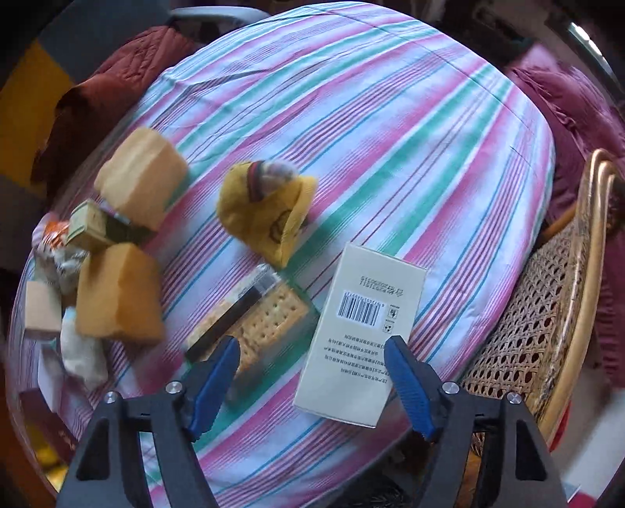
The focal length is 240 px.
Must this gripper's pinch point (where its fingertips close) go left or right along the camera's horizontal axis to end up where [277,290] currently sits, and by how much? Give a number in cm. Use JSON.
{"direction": "left", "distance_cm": 2.5}

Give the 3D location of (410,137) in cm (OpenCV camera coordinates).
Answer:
(10.1, -13.9, 20.2)

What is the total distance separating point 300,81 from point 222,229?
200mm

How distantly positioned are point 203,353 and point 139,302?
70 millimetres

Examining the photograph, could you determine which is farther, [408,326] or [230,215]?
[230,215]

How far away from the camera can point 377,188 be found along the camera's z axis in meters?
0.195

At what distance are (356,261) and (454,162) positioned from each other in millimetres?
175

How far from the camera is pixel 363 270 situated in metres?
0.133

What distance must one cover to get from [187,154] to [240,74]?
139 millimetres

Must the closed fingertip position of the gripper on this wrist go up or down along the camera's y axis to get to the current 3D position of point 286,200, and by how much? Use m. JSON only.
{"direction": "up", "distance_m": 0.086}

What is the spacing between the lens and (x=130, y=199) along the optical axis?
15.4 centimetres

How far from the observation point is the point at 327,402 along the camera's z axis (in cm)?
11.9

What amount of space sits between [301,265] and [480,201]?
7.54 inches

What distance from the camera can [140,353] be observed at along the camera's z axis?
178 millimetres

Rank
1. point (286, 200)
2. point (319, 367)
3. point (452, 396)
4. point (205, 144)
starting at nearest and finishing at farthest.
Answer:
point (452, 396) < point (319, 367) < point (286, 200) < point (205, 144)

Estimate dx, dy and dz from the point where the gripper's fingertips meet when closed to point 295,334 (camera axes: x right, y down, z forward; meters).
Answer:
(-0.013, 0.011, 0.050)

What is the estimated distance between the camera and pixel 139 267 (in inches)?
6.36

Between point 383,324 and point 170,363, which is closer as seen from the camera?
point 383,324

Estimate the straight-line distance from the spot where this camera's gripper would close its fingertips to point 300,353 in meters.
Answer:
0.055

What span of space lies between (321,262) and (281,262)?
0.115 feet

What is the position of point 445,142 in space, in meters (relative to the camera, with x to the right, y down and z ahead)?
(0.144, -0.140, 0.201)

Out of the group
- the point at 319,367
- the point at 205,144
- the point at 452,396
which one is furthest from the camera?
the point at 205,144

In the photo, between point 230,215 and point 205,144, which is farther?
point 205,144

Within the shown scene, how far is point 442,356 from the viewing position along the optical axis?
17.4 cm

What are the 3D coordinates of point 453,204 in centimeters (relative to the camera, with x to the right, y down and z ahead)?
(13.4, -6.5, 19.1)

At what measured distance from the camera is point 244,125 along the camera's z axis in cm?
20.9

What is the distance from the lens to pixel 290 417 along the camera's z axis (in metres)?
0.170
